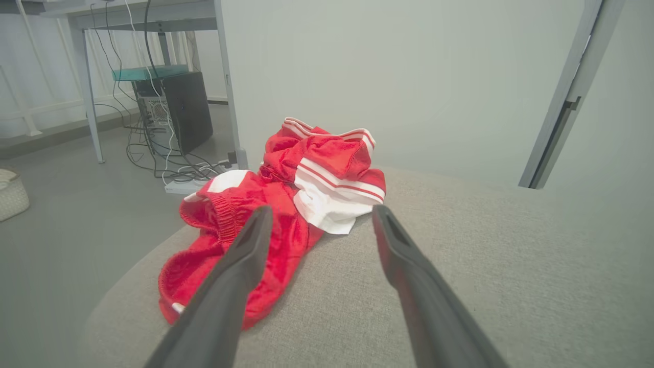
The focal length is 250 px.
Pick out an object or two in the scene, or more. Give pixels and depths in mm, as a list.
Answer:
- garment (287, 233): 269 mm

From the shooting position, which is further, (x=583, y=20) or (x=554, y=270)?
(x=583, y=20)

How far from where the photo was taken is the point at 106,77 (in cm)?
179.0

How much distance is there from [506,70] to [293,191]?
65.7cm

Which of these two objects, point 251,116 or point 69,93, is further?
point 69,93

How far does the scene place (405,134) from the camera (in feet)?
2.475

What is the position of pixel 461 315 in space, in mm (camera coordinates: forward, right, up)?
(58, 31, -28)

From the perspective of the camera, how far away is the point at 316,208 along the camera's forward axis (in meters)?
0.284

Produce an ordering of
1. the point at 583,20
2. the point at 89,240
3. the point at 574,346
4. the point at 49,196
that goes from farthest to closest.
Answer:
the point at 49,196, the point at 89,240, the point at 583,20, the point at 574,346

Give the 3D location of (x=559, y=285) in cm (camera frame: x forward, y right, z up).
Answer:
(23.4, 22.7, -8.8)

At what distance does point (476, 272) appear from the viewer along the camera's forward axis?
0.250 metres

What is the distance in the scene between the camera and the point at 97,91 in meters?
1.727

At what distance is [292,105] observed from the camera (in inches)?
32.10

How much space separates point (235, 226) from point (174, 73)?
1.520m

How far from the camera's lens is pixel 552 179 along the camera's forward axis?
697 mm

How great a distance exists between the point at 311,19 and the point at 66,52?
1.919m

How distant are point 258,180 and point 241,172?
2.4 cm

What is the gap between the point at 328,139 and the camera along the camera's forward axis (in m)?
0.339
